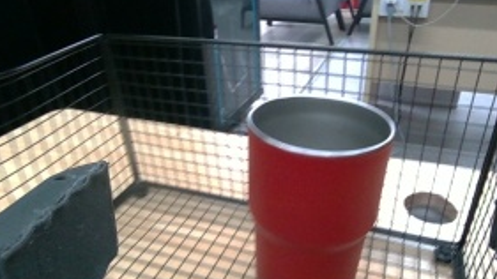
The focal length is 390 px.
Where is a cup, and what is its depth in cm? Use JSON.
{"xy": [319, 203], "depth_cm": 20.1}
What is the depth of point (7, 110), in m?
1.214
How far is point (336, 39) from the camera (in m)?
3.172
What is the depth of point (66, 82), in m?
1.388
